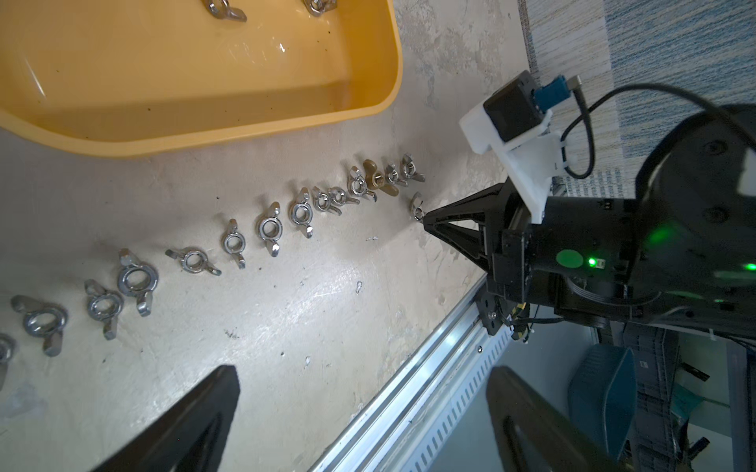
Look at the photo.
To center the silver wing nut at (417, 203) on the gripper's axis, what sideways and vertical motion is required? 6.2 centimeters to the right, then 3.0 centimeters down
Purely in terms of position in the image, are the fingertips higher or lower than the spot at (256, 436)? higher
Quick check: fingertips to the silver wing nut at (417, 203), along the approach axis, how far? about 23.8 centimeters
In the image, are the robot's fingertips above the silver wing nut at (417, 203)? no
